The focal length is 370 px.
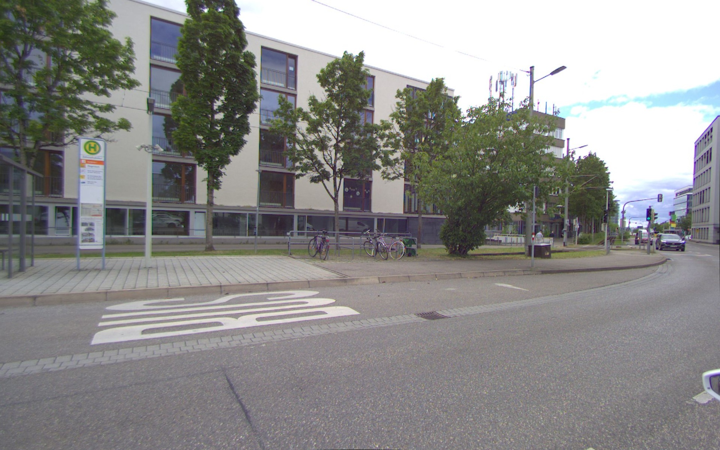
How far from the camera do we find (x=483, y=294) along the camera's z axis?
8565 mm

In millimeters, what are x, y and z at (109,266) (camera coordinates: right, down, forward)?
(-6301, 919, 9181)

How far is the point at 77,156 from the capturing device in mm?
8827

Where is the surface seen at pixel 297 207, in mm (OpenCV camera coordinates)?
(-4470, -1322, 25197)

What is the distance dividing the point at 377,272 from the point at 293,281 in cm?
252

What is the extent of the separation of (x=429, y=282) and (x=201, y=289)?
549 cm

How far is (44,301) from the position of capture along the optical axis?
6323 millimetres

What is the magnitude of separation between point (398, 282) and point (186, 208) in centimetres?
1672

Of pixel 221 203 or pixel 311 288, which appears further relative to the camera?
pixel 221 203

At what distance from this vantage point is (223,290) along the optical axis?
7.74m

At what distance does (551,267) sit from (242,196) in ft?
62.0

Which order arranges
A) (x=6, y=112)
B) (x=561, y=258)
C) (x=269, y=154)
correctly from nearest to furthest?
(x=6, y=112), (x=561, y=258), (x=269, y=154)

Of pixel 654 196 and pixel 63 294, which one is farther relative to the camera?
pixel 654 196

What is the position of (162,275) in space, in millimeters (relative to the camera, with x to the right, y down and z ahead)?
(-4479, 1027, 8265)

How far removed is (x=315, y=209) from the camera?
25.9m

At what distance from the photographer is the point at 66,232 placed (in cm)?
1910

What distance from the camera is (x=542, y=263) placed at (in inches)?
567

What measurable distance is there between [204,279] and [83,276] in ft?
8.12

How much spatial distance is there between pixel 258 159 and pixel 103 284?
19053mm

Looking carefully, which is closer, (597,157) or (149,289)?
(149,289)

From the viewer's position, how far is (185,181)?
83.5 feet

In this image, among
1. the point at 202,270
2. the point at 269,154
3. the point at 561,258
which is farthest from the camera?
the point at 269,154

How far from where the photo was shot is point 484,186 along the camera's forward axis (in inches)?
662
